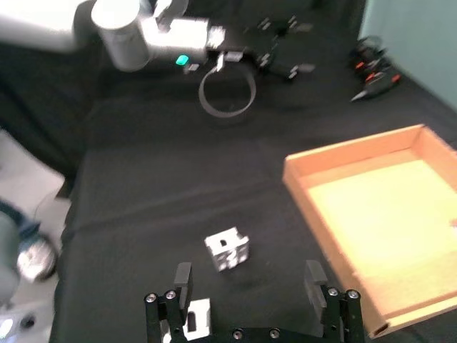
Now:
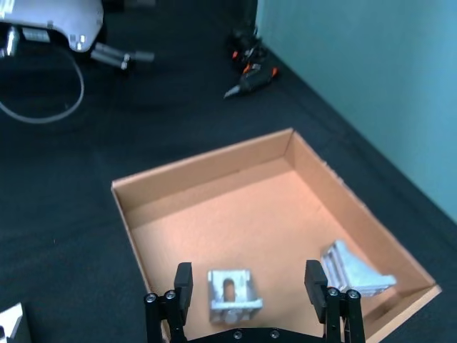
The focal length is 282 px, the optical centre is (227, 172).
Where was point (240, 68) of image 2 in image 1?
[363, 77]
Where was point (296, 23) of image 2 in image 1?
[405, 33]
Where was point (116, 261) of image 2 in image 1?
[287, 211]
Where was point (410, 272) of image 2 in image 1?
out of view
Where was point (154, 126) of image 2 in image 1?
[297, 122]
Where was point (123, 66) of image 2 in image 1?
[291, 76]
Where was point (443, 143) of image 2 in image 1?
out of view
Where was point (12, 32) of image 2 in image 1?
[221, 56]
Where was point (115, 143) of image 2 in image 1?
[270, 133]
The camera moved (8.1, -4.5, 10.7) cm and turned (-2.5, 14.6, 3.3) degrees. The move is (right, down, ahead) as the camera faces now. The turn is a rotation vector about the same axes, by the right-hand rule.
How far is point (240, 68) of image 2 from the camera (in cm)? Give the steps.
In image 1: (363, 77)
Lens distortion: small
With the camera's turn undone = (363, 77) rotated by (2.5, -14.6, -3.3) degrees = (278, 66)
Shift in x = 278 - 240 = 38 px
Pixels from centre = 278 - 227 = 51 px
Depth = (focal length × move right - pixels from centre × move ahead) / shift = (282 × 8.1 - 51 × 10.7) / 38 = (2284.2 - 545.7) / 38 = 1738.5 / 38 = 45.8 cm
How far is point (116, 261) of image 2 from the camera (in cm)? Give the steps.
In image 1: (287, 211)
Lens distortion: small
With the camera's turn undone = (287, 211) rotated by (2.5, -14.6, -3.3) degrees = (216, 196)
Shift in x = 216 - 116 = 100 px
Pixels from centre = 216 - 227 = -11 px
Depth = (focal length × move right - pixels from centre × move ahead) / shift = (282 × 8.1 - (-11) × 10.7) / 100 = (2284.2 - (-117.7)) / 100 = 2401.9 / 100 = 24.0 cm
